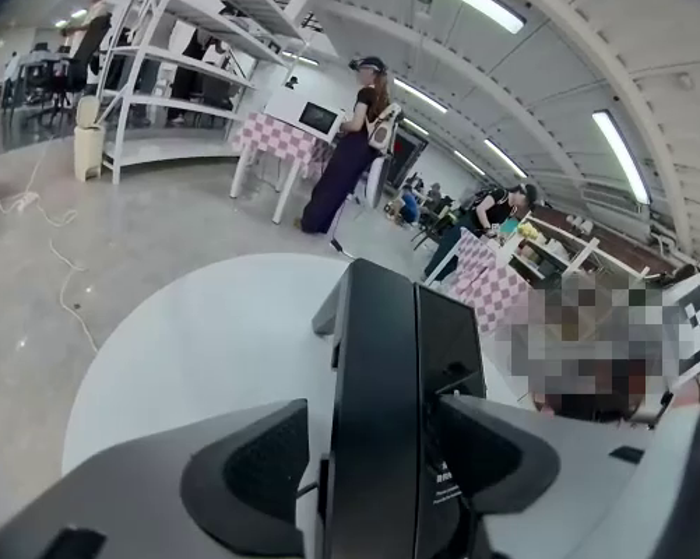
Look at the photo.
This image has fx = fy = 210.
> Which sits further from the lens, point (324, 200) or point (424, 125)?
point (424, 125)
> What's the camera's distance to point (302, 127) (m)?
1.36
> Estimate the distance from the camera to point (380, 242). I need it in m.
2.72
> Which object, point (243, 158) or point (443, 139), has more distance to the camera?
point (443, 139)
> Checking: how far is point (457, 383) from my camera right now (m)?
0.11
> Give me the direct distance from point (380, 242) to point (424, 125). I need it in m.
4.45
